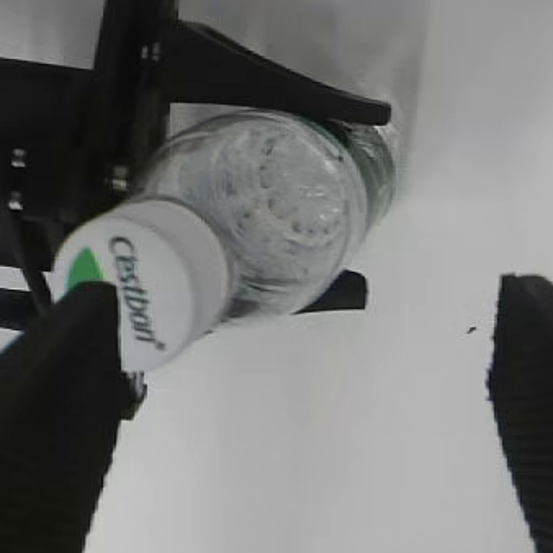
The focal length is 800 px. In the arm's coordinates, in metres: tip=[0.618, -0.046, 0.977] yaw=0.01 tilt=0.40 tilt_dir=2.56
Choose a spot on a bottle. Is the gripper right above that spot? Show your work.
Bottle: pixel (256, 203)
Spot straight below the gripper: (467, 135)
Offset right in the image ~ -0.044 m
Offset up in the image ~ -0.005 m
Image right, in the arm's axes = (cos(yaw), sin(yaw)) = (cos(0.01), sin(0.01)) = (1.000, 0.010)
Image up, in the arm's axes = (-sin(yaw), cos(yaw)) = (-0.010, 1.000)
Move = offset right * image right + offset up * image up = -0.044 * (1.000, 0.010) + (-0.005) * (-0.010, 1.000) = (-0.044, -0.005) m
Goal = tip + move = (0.618, -0.046) + (-0.044, -0.005) = (0.574, -0.051) m
Distance to move = sqrt((-0.044)**2 + (-0.005)**2) = 0.044 m
Lined up (within 0.02 m)? 0.044 >= 0.02, so no
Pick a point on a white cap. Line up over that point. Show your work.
White cap: pixel (151, 247)
Spot straight below the gripper: (467, 135)
Offset right in the image ~ -0.040 m
Offset up in the image ~ 0.003 m
Image right, in the arm's axes = (cos(yaw), sin(yaw)) = (cos(0.01), sin(0.01)) = (1.000, 0.010)
Image up, in the arm's axes = (-sin(yaw), cos(yaw)) = (-0.010, 1.000)
Move = offset right * image right + offset up * image up = -0.040 * (1.000, 0.010) + 0.003 * (-0.010, 1.000) = (-0.040, 0.003) m
Goal = tip + move = (0.618, -0.046) + (-0.040, 0.003) = (0.578, -0.043) m
Distance to move = sqrt((-0.040)**2 + 0.003**2) = 0.040 m
Lined up already (within 0.02 m)? 0.040 >= 0.02, so no
